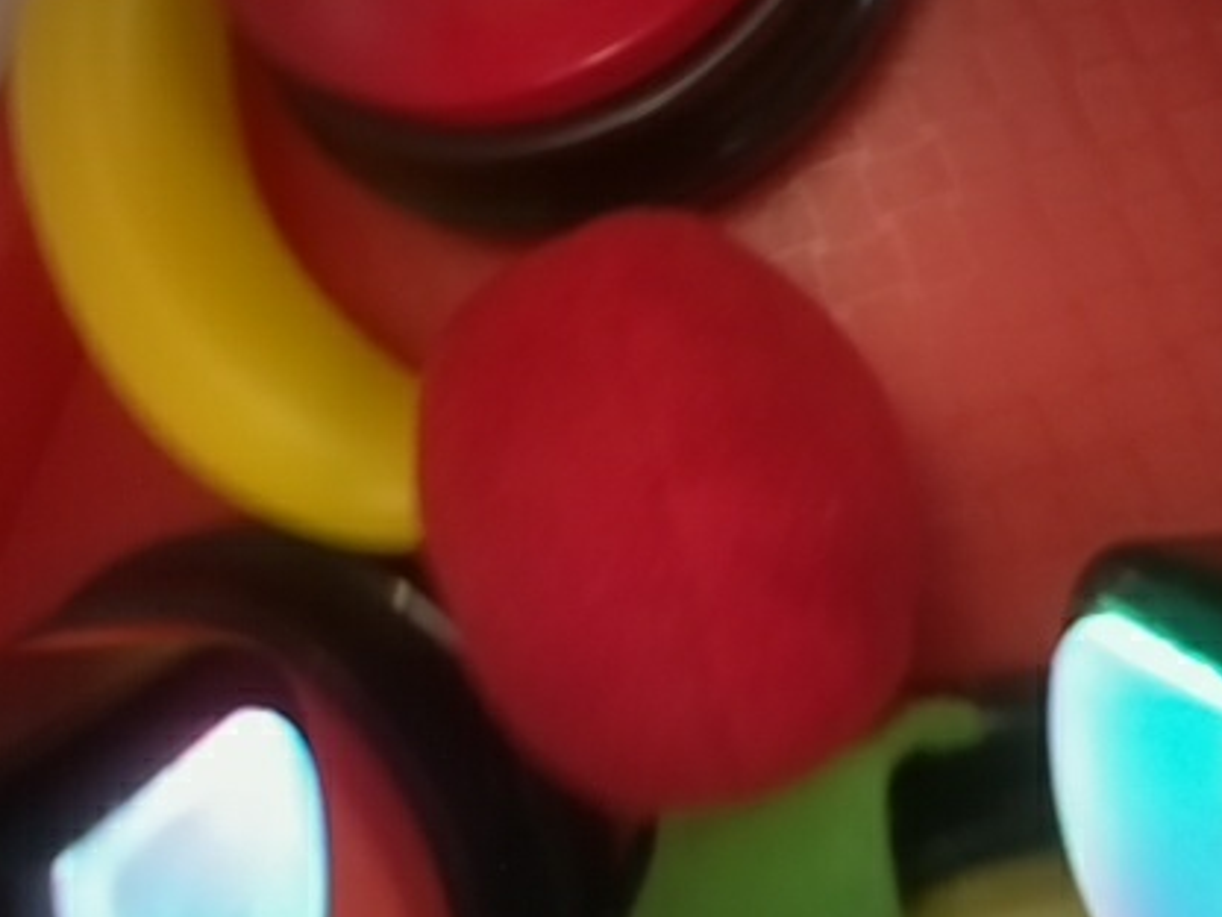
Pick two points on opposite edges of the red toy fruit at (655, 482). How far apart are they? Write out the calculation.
Real span ≈ 5.1 cm
Edge pixels: (551, 244), (788, 785)
Span in pixels = √((788 - 551)² + (785 - 244)²) = 591 px
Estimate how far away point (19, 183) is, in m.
0.123
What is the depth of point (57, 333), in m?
0.130
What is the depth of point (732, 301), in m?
0.083
